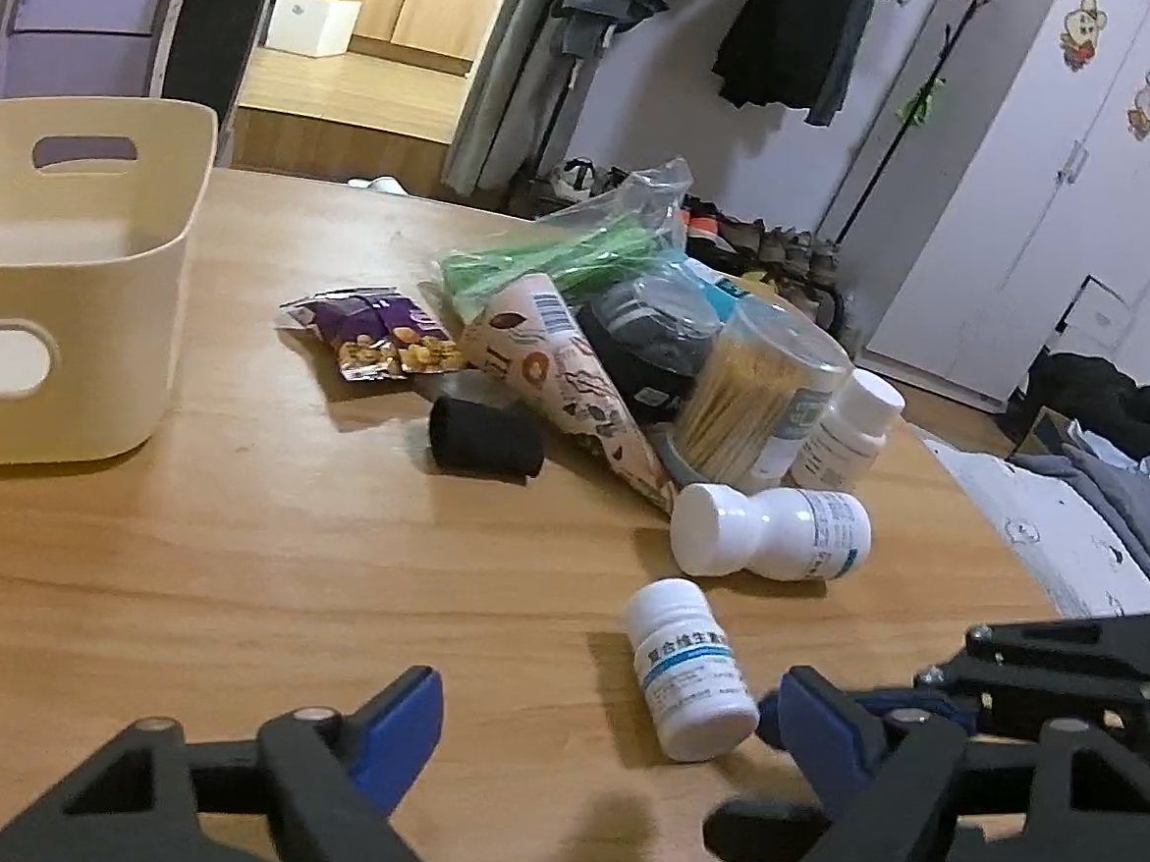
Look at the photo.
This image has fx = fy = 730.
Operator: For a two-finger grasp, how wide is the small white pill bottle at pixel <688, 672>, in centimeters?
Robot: about 2.7 centimeters
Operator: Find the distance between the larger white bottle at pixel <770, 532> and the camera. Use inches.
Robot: about 9.8 inches
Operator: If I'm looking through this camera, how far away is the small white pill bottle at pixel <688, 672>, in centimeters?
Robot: about 19.1 centimeters
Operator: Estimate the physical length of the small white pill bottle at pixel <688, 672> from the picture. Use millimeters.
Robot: about 53 millimeters
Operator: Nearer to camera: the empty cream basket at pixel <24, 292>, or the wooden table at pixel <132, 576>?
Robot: the empty cream basket
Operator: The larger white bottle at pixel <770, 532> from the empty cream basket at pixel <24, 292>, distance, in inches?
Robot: about 9.5 inches
